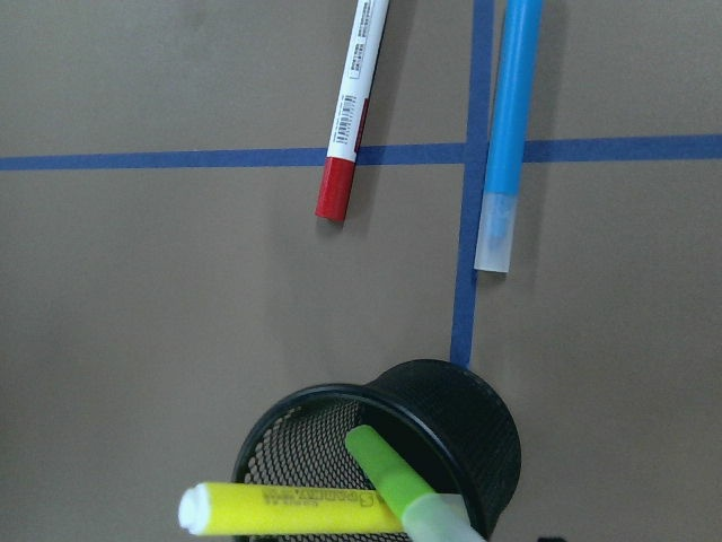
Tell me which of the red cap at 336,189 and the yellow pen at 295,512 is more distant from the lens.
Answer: The red cap.
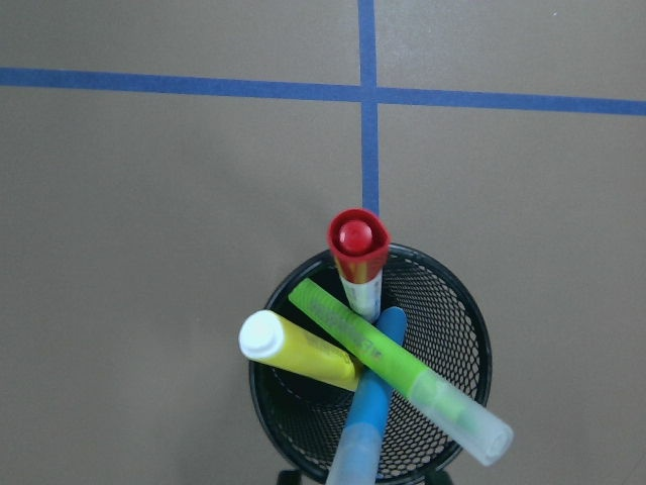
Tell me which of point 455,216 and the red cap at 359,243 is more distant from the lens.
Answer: Point 455,216.
